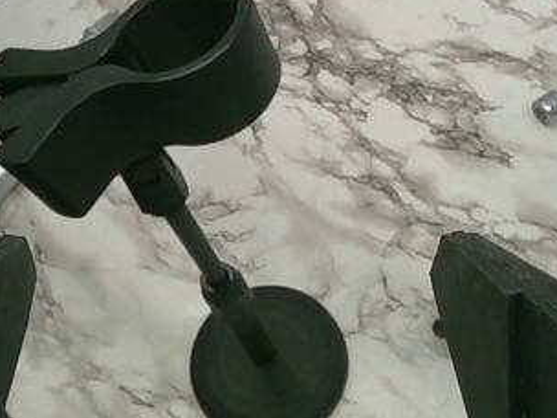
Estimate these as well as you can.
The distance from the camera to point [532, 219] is 532 millimetres.
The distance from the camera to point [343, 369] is 492 millimetres.
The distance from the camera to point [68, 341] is 545 millimetres.
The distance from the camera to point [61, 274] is 575 millimetres.
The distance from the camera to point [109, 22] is 709 millimetres.
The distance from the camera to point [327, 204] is 567 millimetres.
